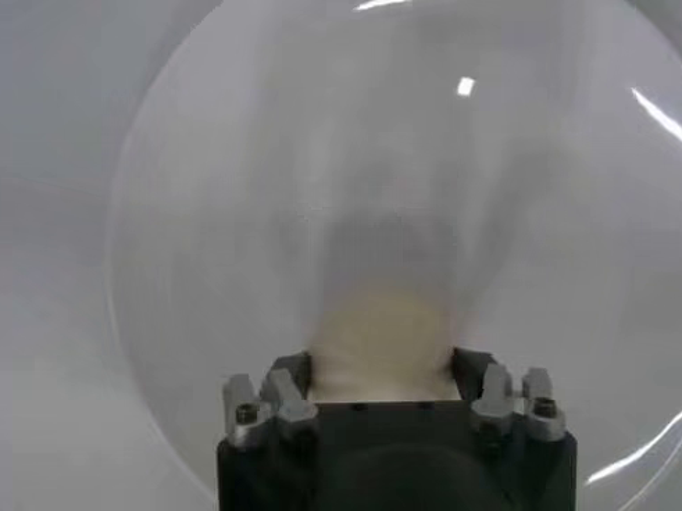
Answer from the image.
What's the depth to the surface at (274, 345), in cm? A rough figure will do. Don't use digits. Answer: twenty-five centimetres
The surface at (321, 261) — depth, in cm? A rough figure will do. Don't use digits. Answer: twenty-five centimetres
What's the distance from my viewpoint to the surface at (543, 315), in cm? A rough figure will do. Don't use digits. Answer: twenty-four centimetres
How much distance separates the camera from the surface at (470, 304), in cm? A rough figure will do. Don't use digits. Answer: twenty-four centimetres
Please report the distance between the lens and the surface at (474, 190). Report lengths in cm. A rough figure will do. Don't use digits. Answer: twenty-five centimetres
The surface at (28, 167) is how far from the camera, in cm? A rough figure will do. Don't use digits. Answer: twenty-six centimetres
